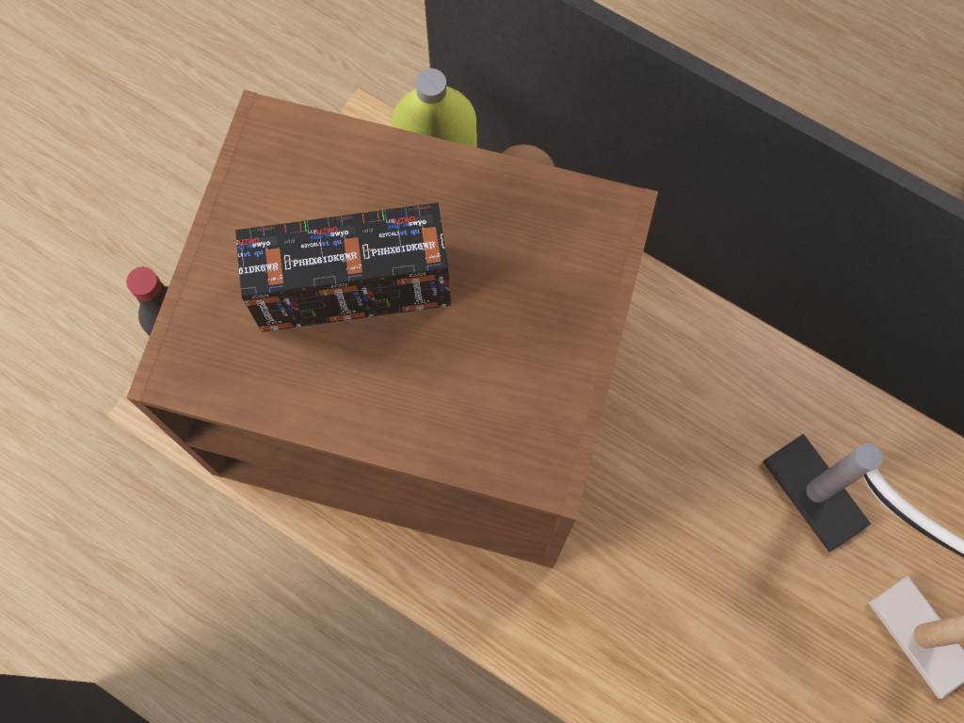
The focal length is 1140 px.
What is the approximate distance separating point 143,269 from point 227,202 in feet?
0.471

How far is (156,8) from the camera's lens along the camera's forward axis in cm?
222.7

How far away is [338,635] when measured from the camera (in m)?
1.870

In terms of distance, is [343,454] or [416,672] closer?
[343,454]

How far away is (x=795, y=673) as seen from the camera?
1.239 m

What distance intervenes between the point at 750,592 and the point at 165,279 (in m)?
1.245

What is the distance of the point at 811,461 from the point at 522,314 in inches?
18.28

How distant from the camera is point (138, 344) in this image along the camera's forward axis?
2021mm

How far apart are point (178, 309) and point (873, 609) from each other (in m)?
0.808

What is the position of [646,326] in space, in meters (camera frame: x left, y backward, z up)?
(-0.196, -1.358, 0.042)

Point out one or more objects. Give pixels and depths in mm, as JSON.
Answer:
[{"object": "box", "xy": [344, 267], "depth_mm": 931}]

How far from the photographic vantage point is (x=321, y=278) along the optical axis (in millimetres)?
928

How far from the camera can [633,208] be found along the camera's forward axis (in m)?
1.045

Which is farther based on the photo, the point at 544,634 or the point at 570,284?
the point at 544,634

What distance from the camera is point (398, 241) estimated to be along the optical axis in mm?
938

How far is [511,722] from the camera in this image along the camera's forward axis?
6.003 feet

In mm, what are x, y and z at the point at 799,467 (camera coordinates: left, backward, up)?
(-360, -1292, -120)

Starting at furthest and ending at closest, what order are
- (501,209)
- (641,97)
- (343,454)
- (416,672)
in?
(416,672)
(641,97)
(501,209)
(343,454)
